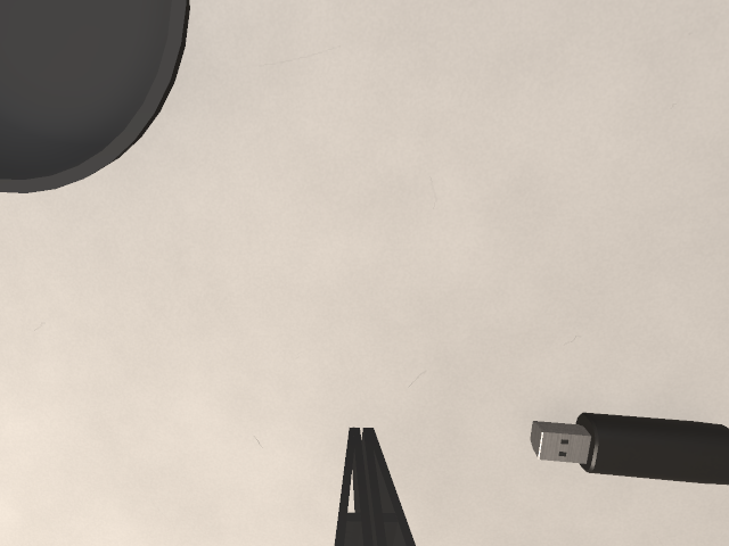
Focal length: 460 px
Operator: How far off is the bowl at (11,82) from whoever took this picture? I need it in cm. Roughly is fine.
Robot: 11 centimetres
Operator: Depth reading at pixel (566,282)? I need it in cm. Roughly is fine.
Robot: 12 centimetres
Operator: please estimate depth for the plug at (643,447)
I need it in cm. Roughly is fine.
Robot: 12 centimetres
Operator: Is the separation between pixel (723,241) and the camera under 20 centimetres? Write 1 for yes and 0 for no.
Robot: 1
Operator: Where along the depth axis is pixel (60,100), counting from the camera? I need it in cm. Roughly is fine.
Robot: 11 centimetres
